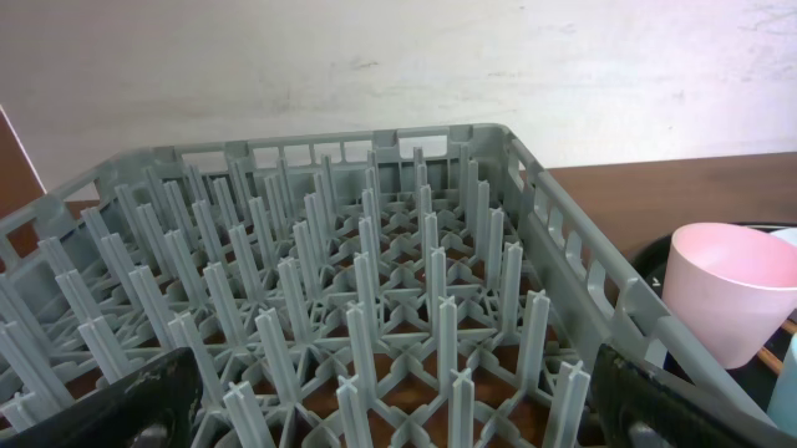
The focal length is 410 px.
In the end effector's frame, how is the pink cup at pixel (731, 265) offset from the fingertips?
right 24.4 centimetres, then down 8.4 centimetres, then forward 18.1 centimetres
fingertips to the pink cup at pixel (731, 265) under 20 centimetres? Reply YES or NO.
NO
